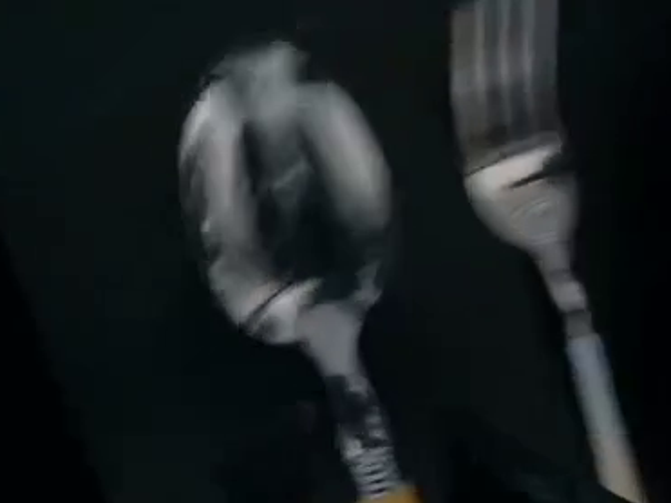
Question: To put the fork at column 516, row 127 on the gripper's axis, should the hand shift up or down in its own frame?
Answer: Up

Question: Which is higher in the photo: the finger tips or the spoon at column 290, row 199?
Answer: The spoon at column 290, row 199

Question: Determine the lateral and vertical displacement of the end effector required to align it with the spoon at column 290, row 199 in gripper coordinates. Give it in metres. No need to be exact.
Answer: Left: 0.02 m, up: 0.04 m

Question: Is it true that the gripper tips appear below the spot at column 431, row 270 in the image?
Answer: Yes

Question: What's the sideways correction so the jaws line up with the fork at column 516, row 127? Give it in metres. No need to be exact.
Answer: Right: 0.03 m

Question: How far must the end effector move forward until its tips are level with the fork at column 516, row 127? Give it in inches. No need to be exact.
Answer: 2 in

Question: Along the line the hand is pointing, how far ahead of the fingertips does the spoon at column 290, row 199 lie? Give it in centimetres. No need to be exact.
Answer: 3 cm

